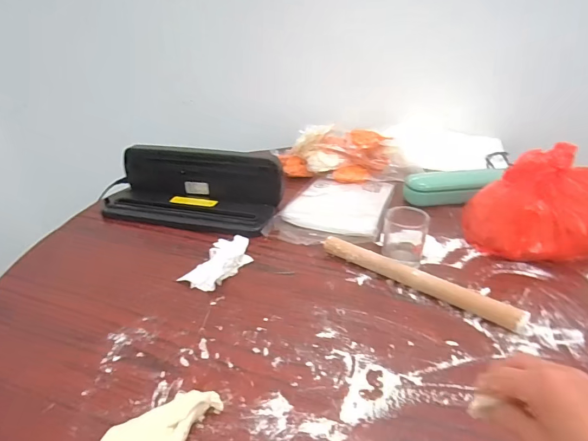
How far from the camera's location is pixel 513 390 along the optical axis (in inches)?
10.60

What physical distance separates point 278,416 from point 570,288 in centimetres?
46.4

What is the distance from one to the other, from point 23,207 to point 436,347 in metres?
1.329

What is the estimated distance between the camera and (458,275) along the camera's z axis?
594mm

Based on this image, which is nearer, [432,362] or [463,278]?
[432,362]

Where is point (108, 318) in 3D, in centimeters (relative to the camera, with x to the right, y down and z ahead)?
(-24.3, 12.8, 51.1)

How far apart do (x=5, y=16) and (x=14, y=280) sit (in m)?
0.857

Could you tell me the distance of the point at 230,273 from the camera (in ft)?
1.945

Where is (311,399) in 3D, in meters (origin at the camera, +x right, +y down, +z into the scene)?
(0.019, 0.186, 0.407)

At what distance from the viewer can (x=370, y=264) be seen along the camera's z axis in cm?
59.0

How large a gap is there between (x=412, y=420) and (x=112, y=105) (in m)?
1.393

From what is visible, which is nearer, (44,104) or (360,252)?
(360,252)

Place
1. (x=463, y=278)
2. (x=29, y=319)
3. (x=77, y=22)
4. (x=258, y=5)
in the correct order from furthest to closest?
(x=258, y=5)
(x=77, y=22)
(x=463, y=278)
(x=29, y=319)

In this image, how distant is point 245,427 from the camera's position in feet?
1.250

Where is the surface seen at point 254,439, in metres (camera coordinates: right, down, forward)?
(-0.037, 0.208, 0.370)

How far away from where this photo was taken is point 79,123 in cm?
130.2

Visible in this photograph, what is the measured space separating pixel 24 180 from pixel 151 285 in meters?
0.895

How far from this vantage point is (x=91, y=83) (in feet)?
4.272

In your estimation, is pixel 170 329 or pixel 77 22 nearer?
pixel 170 329

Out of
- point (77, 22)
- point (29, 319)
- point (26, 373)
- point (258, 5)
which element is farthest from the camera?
point (258, 5)

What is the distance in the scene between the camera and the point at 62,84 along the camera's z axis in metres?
1.236

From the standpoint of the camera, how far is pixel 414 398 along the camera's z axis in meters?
0.407

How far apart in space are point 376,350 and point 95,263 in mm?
449
